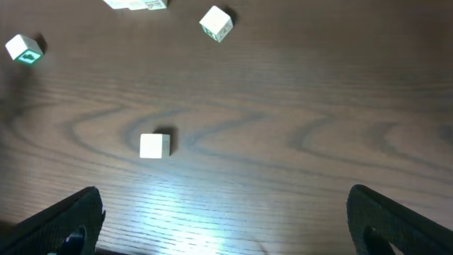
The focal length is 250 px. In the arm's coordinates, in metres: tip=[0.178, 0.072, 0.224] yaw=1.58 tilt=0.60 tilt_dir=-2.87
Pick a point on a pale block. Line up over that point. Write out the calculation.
Pale block: pixel (154, 142)
Going straight down, the gripper lands at: (253, 167)
Offset right in the picture ≈ -0.122 m
Offset up in the picture ≈ 0.031 m
Picture right, in the arm's axes = (cos(yaw), sin(yaw)) = (cos(1.58), sin(1.58)) = (-0.009, 1.000)
Picture up, in the arm's axes = (-sin(yaw), cos(yaw)) = (-1.000, -0.009)
Move = offset right * picture right + offset up * picture up = -0.122 * (-0.009, 1.000) + 0.031 * (-1.000, -0.009) = (-0.030, -0.122) m
Target = tip + move = (0.178, 0.072) + (-0.030, -0.122) = (0.148, -0.050) m
Distance to move = sqrt((-0.030)^2 + (-0.122)^2) = 0.126 m
Lined up already (within 0.02 m)? 0.126 >= 0.02, so no
